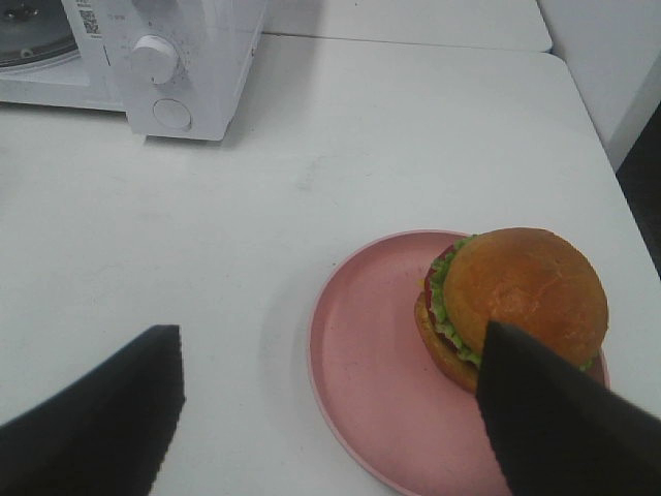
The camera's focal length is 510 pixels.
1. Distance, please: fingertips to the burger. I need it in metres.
About 0.214 m.
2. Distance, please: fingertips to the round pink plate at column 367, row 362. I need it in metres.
About 0.268 m.
